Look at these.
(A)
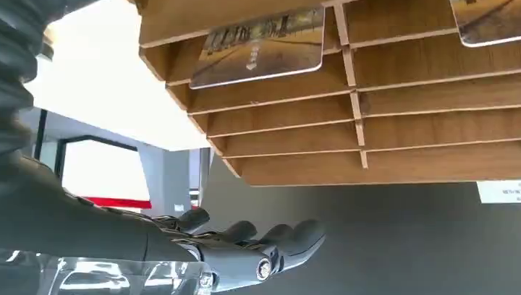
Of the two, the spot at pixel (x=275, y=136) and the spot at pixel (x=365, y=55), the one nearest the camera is the spot at pixel (x=365, y=55).
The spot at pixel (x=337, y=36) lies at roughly 14.9 cm from the camera.
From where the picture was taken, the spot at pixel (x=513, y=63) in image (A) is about 14.2 cm away.
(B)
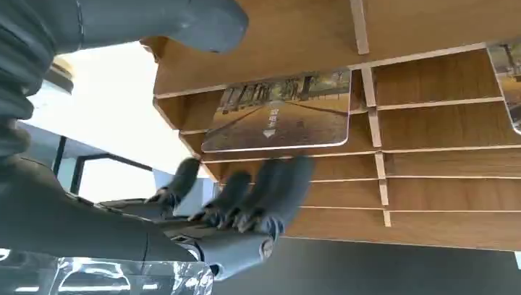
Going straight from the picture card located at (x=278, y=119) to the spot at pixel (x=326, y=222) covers 12.9 cm.
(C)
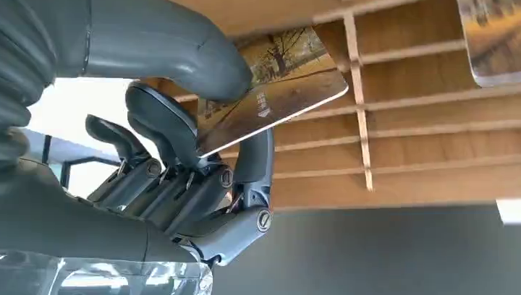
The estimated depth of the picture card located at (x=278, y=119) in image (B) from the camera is 11.7 cm.
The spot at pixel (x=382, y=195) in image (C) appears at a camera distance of 21.2 cm.
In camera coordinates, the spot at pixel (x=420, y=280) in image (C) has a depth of 23.3 cm.
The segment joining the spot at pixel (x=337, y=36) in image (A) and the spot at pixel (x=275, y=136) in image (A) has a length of 9.0 cm.
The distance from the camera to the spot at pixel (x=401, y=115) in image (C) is 17.0 cm.
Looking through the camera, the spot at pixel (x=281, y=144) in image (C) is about 19.6 cm away.
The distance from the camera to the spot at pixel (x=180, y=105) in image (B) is 17.7 cm.
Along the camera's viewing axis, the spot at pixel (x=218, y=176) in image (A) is 34.1 cm out.
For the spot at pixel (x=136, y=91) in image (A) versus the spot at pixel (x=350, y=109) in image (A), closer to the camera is the spot at pixel (x=350, y=109) in image (A).
